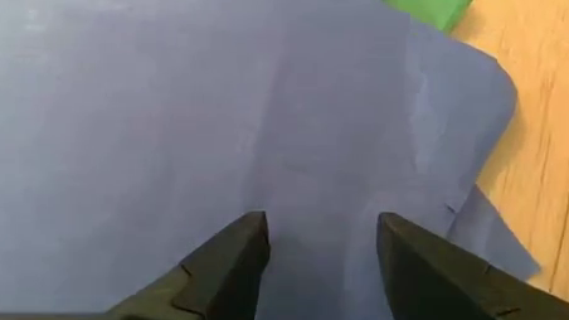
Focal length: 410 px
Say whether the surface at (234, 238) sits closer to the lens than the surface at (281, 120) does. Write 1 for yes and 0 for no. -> 1
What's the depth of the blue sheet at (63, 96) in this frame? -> around 0.126 m
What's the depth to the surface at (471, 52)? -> around 0.128 m
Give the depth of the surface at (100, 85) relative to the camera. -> around 0.127 m
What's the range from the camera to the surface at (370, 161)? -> around 0.120 m
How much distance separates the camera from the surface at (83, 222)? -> around 0.115 m
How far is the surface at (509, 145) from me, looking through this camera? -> around 0.126 m
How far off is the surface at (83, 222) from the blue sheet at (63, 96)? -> around 0.041 m
